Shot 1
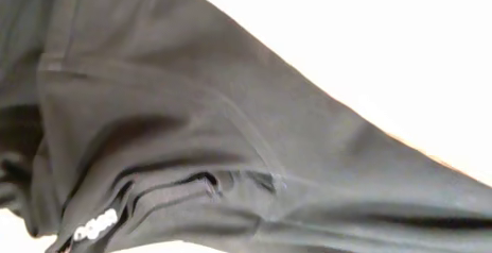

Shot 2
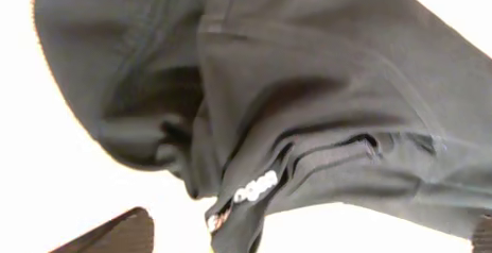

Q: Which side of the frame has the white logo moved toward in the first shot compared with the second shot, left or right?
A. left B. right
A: A.
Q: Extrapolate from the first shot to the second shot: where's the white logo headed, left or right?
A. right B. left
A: A.
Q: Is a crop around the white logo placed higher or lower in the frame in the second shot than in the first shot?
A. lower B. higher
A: B.
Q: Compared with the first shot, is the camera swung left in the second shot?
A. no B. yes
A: B.
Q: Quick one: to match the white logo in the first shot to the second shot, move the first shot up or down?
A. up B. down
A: A.
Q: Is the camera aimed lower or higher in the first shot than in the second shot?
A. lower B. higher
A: B.
